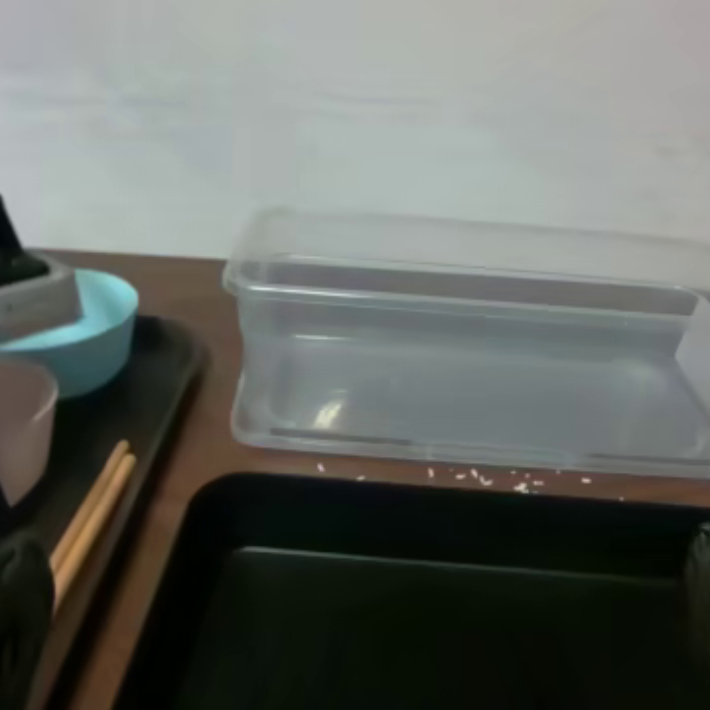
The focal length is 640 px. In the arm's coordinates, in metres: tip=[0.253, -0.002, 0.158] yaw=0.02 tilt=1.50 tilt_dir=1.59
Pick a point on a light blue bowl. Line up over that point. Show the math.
Light blue bowl: at (79, 352)
Going straight down, the gripper lands: below the image
Gap right in the image ~ -0.162 m
Gap up in the image ~ 0.264 m
Image right, in the arm's axes = (cos(yaw), sin(yaw)) = (cos(0.02), sin(0.02)) = (1.000, 0.020)
Image up, in the arm's axes = (-sin(yaw), cos(yaw)) = (-0.020, 1.000)
Move = gap right * image right + gap up * image up = -0.162 * (1.000, 0.020) + 0.264 * (-0.020, 1.000) = (-0.167, 0.261) m
New position = tip + move = (0.253, -0.002) + (-0.167, 0.261) = (0.086, 0.259) m
Length of the move = sqrt((-0.167)**2 + 0.261**2) = 0.310 m
Lined up to begin with (within 0.02 m)? 0.310 >= 0.02, so no
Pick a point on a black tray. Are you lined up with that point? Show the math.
Black tray: at (361, 594)
Going straight down, the gripper lands: below the image
Gap right in the image ~ 0.009 m
Gap up in the image ~ 0.137 m
Image right, in the arm's axes = (cos(yaw), sin(yaw)) = (cos(0.02), sin(0.02)) = (1.000, 0.020)
Image up, in the arm's axes = (-sin(yaw), cos(yaw)) = (-0.020, 1.000)
Move = gap right * image right + gap up * image up = 0.009 * (1.000, 0.020) + 0.137 * (-0.020, 1.000) = (0.006, 0.137) m
New position = tip + move = (0.253, -0.002) + (0.006, 0.137) = (0.259, 0.135) m
Length of the move = sqrt(0.006**2 + 0.137**2) = 0.137 m
Lined up (within 0.02 m)? 0.137 >= 0.02, so no
